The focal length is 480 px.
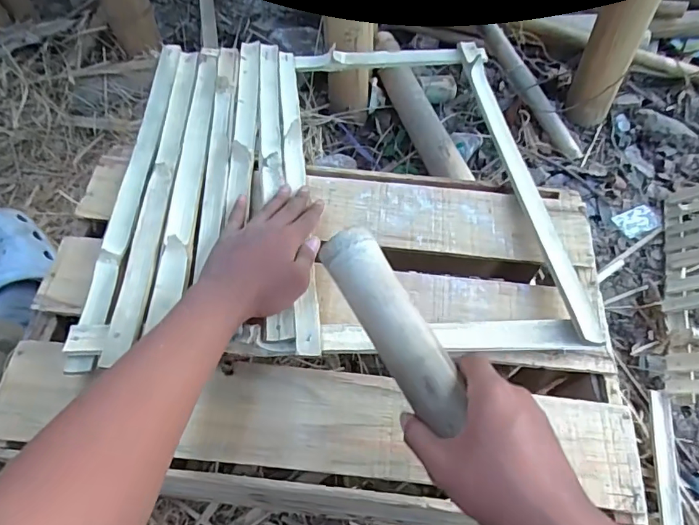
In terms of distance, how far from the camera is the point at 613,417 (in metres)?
0.45

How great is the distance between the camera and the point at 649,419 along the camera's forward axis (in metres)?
0.77

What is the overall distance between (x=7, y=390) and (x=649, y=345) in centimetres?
93.6

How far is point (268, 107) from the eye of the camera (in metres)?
0.64

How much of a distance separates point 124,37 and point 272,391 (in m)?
1.01

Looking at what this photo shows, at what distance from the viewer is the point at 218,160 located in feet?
1.90

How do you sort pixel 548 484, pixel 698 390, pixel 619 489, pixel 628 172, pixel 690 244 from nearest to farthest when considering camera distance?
1. pixel 548 484
2. pixel 619 489
3. pixel 698 390
4. pixel 690 244
5. pixel 628 172

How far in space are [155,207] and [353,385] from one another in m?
0.29

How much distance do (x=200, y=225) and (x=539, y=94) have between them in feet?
2.82

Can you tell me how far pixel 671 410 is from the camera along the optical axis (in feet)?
2.55

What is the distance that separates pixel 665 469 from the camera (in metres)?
0.72

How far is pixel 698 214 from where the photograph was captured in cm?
98.6

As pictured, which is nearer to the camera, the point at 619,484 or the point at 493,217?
the point at 619,484

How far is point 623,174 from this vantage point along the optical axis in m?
1.05

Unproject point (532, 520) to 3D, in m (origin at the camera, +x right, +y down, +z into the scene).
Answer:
(0.103, 0.145, 0.271)

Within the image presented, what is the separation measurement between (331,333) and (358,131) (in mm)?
743

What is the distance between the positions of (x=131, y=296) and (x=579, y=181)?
0.94 meters

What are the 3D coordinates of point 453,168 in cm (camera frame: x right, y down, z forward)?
(21.1, -19.1, 97.5)

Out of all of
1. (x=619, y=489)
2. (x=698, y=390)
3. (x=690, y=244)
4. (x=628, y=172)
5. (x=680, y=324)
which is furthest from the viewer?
(x=628, y=172)

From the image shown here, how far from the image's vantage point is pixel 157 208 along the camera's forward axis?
0.53 meters

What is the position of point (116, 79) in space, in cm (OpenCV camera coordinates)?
(-52.9, -41.5, 108.0)

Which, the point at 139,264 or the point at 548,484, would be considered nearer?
the point at 548,484

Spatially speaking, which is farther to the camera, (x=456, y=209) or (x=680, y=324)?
(x=680, y=324)
